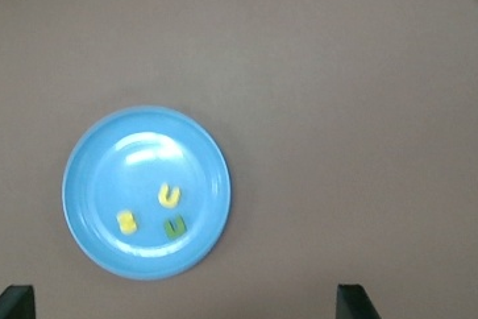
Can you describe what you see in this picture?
A blue plate holding two small yellow pieces and one small green piece sits on a plain greyish-brown surface, with two dark gripper tips at the bottom edge.
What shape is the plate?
Round, like a circle
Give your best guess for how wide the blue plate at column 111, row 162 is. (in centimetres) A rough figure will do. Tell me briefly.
roughly 20 cm
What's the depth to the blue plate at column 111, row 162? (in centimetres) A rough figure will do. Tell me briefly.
62 cm, roughly.
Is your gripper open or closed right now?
The gripper is open.
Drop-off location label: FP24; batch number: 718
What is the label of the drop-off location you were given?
The drop-off location label is FP24.
